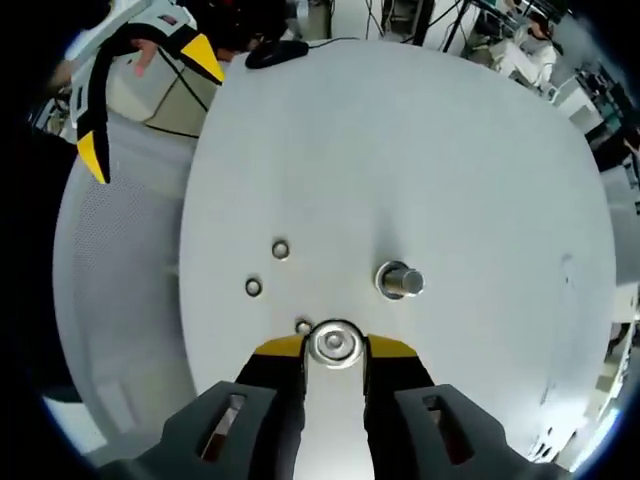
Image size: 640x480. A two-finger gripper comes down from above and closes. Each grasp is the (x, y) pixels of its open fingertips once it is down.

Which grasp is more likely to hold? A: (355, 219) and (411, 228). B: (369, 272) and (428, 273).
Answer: B

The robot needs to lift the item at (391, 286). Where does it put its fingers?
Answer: [[397, 306], [400, 256]]

